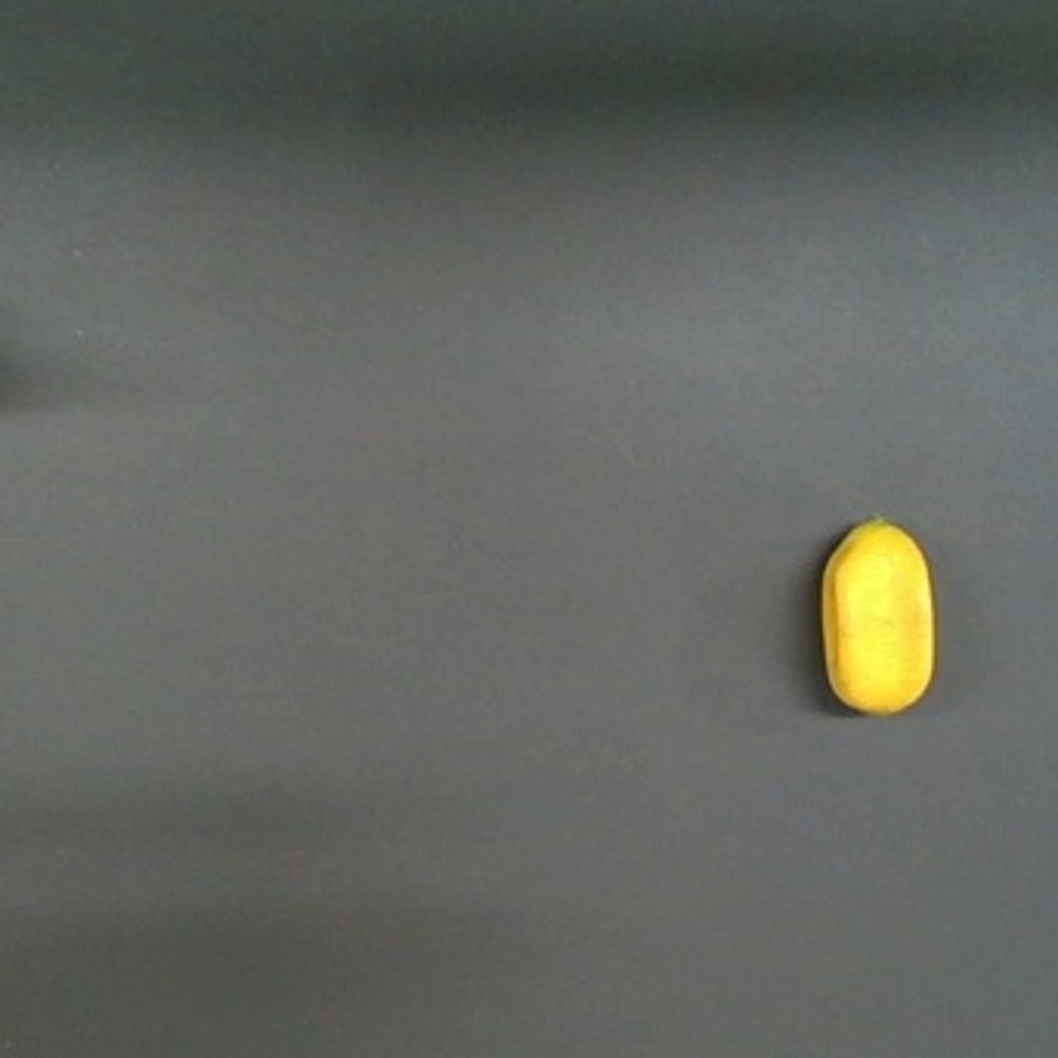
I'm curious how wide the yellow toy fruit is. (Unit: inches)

roughly 1.8 inches

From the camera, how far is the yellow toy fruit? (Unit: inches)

About 20.4 inches from the camera.

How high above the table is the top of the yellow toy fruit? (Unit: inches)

It reaches 2.1 inches.

